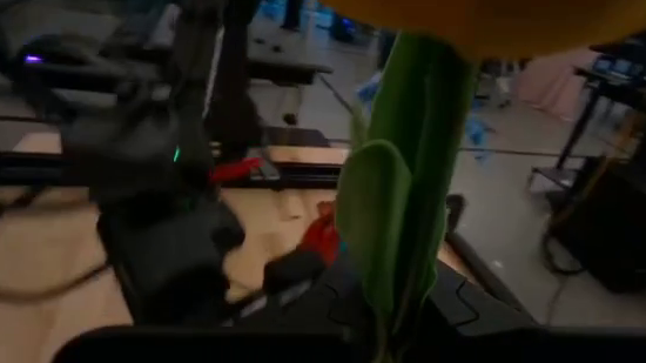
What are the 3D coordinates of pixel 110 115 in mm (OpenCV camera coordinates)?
(-132, -41, 246)

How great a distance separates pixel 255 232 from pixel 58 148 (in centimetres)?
39.0

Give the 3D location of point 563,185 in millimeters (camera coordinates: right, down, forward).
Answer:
(1791, 27, 2724)

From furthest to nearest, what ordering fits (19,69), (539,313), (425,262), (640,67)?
(640,67) → (539,313) → (19,69) → (425,262)

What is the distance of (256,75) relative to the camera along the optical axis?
99.1 centimetres

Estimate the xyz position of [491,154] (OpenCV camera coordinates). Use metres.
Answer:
(1.518, -0.242, 3.340)

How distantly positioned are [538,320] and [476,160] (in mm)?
1717

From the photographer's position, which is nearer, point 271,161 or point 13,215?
point 13,215

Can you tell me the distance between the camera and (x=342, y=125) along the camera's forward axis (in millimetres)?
3321

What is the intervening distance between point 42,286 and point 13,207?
0.172m

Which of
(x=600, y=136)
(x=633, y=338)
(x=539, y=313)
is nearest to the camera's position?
(x=633, y=338)

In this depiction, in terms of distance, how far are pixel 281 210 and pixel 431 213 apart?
614mm

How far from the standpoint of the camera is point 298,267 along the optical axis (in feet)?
0.878

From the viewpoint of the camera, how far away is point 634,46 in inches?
89.49

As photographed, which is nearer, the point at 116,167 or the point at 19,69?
the point at 116,167

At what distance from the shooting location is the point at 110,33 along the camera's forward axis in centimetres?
105.5

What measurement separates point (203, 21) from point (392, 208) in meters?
0.348

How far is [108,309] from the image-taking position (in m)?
0.446

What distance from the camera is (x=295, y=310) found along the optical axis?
6.4cm

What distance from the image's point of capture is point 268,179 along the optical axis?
718 millimetres

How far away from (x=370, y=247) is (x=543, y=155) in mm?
4111

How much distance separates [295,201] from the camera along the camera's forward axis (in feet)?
2.309

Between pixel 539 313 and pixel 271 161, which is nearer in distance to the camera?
pixel 271 161
